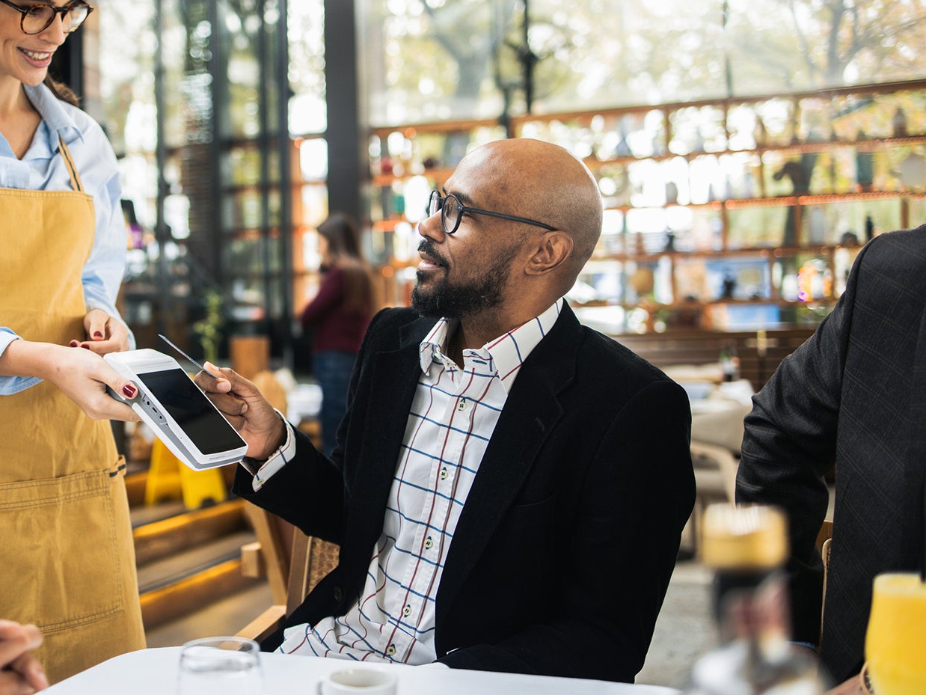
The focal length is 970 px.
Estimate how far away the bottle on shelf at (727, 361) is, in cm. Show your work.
Endpoints: (727, 344), (736, 380)
Physical size: about 27.2 cm
Size in the image = sqrt((736 - 727)^2 + (380 - 344)^2) = 37 px
Distance = focal length * physical size / size in the image = 970 * 27.2 / 37 = 713.1 cm
